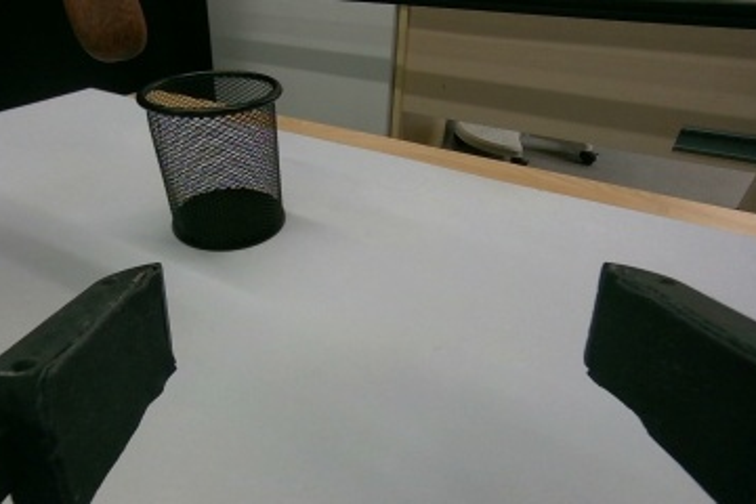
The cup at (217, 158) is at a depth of 277 millimeters.
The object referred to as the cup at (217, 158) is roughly 125 millimeters long.
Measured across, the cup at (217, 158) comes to 75 millimeters.
